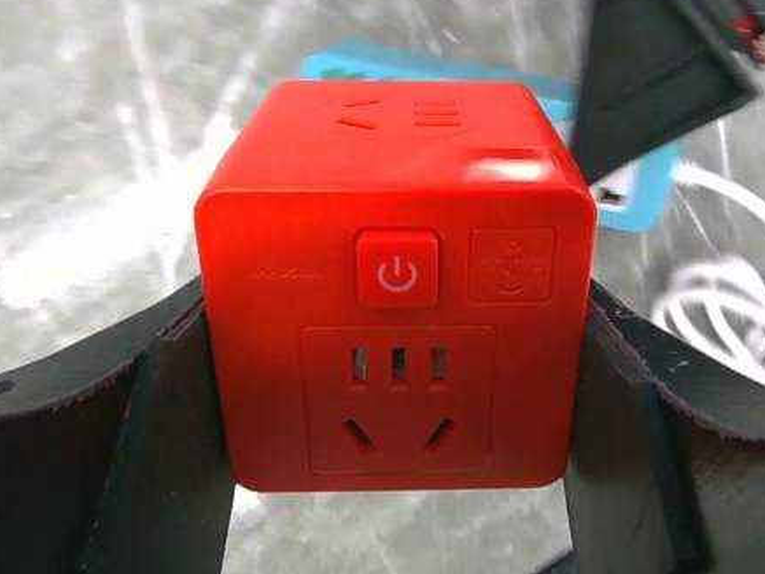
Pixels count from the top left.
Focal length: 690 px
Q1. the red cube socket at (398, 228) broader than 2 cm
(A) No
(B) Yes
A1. B

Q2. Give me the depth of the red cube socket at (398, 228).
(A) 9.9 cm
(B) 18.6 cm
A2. A

